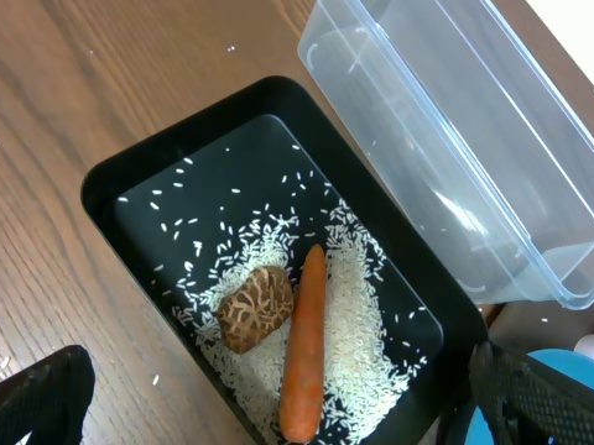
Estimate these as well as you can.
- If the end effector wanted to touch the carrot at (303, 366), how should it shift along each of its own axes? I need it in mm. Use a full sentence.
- Using the gripper's own axes, the move from the fingertips to the carrot at (303, 366) is 14 mm right, 132 mm down and 128 mm forward.
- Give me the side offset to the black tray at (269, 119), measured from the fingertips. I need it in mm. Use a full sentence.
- In the left-right direction, the black tray at (269, 119) is displaced from the claw by 12 mm left.
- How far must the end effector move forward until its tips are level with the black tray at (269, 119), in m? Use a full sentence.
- Measured along the approach axis, the fingertips are short of the black tray at (269, 119) by 0.28 m.
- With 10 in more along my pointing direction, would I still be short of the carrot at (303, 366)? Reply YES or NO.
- NO.
